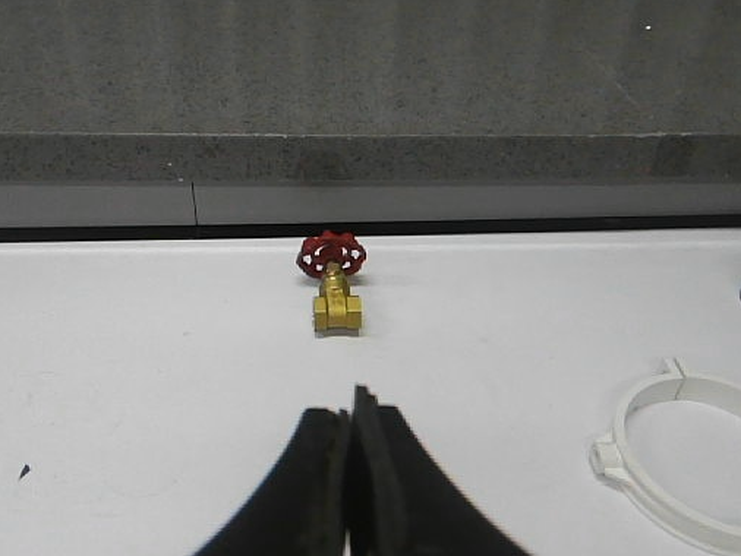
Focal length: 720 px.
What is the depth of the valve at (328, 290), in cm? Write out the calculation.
Actual size ≈ 7.3 cm
Edge pixels: (326, 330), (332, 234)
Apparent size = √((332 − 326)² + (330 − 234)²) = 96 px
Depth = focal length × actual size ÷ apparent size = 720 × 7.3 ÷ 96 = 54.8 cm
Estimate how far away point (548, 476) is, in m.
0.423
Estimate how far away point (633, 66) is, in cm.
66.3
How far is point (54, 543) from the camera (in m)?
0.377
